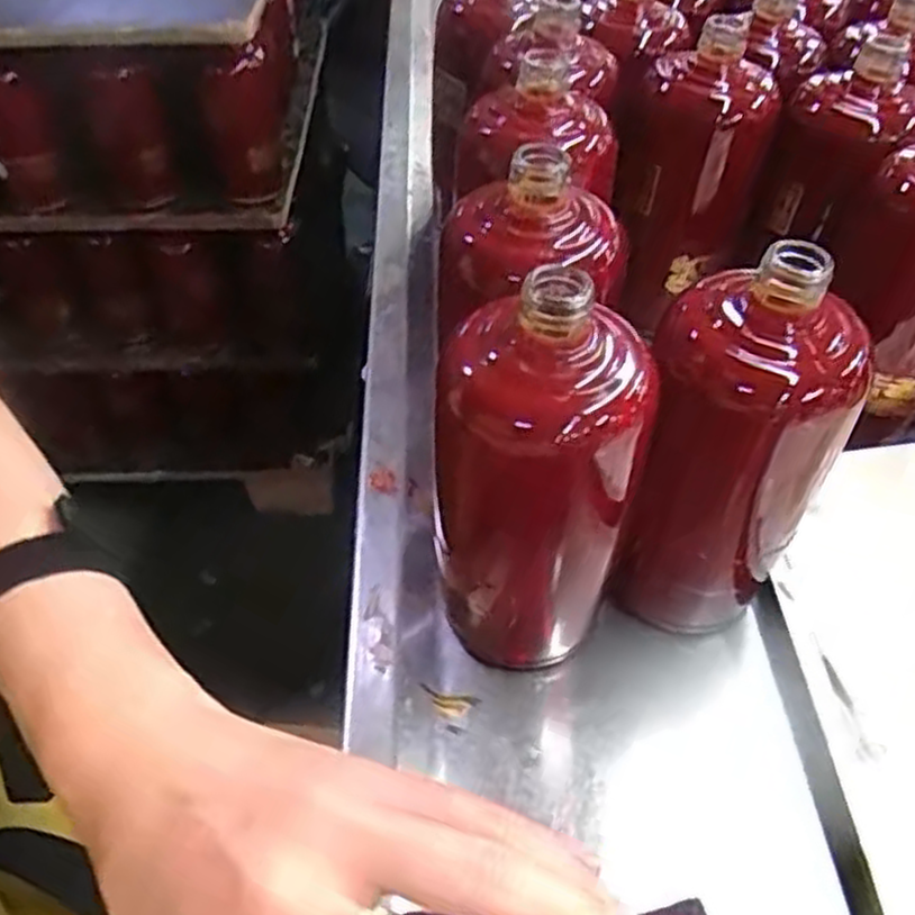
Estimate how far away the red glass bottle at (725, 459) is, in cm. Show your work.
Opposite edges: (785, 239), (713, 631)
Actual span ≈ 17.1 cm
Span in the image = √((785 − 713)² + (631 − 239)²) = 399 px
Focal length ≈ 870 px
Distance from the camera = focal length × actual span / span in the image = 870 × 17.1 / 399 = 37.3 cm
